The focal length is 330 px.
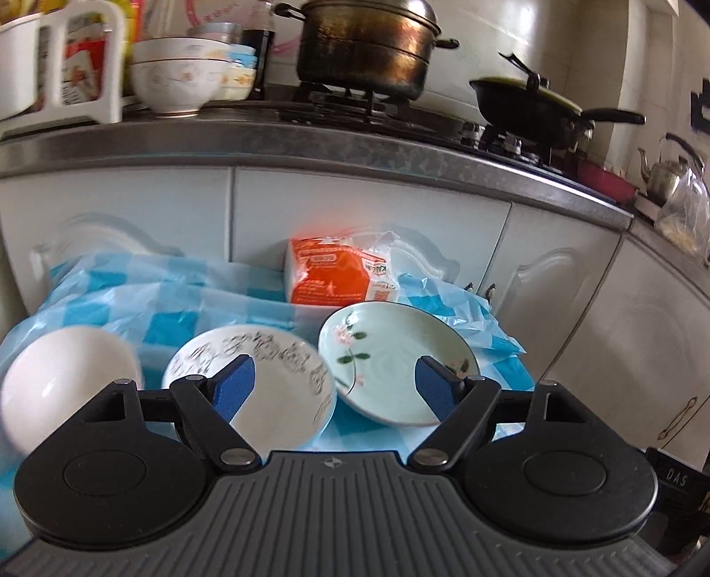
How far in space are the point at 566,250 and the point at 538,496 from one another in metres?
0.65

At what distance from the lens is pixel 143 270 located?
1.180 ft

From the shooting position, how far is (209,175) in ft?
1.14

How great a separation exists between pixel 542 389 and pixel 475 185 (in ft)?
1.22

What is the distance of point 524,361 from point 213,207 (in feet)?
2.53

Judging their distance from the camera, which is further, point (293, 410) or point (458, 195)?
point (458, 195)

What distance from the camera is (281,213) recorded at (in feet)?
1.29

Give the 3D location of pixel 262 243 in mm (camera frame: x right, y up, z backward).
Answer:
(-95, 45, -407)

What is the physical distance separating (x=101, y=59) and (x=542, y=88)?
0.72m

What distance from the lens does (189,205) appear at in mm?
361

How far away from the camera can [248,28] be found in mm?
450

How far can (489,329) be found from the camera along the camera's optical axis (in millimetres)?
407

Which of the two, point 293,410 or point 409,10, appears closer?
point 293,410

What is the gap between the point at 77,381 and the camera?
0.642 feet

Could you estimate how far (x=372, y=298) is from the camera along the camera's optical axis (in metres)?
0.38

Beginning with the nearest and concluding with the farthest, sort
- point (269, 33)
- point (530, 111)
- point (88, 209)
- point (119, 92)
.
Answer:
point (119, 92) < point (88, 209) < point (269, 33) < point (530, 111)

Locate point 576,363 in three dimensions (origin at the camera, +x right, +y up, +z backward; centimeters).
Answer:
(62.7, -22.2, -67.2)

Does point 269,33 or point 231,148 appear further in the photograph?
point 269,33

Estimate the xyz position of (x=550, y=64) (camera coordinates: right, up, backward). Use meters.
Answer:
(0.746, 0.748, -0.780)

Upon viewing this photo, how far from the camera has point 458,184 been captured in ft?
1.34

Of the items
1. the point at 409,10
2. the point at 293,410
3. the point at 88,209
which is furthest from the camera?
the point at 409,10

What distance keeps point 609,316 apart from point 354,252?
67.6cm

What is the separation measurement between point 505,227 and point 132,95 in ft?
1.84
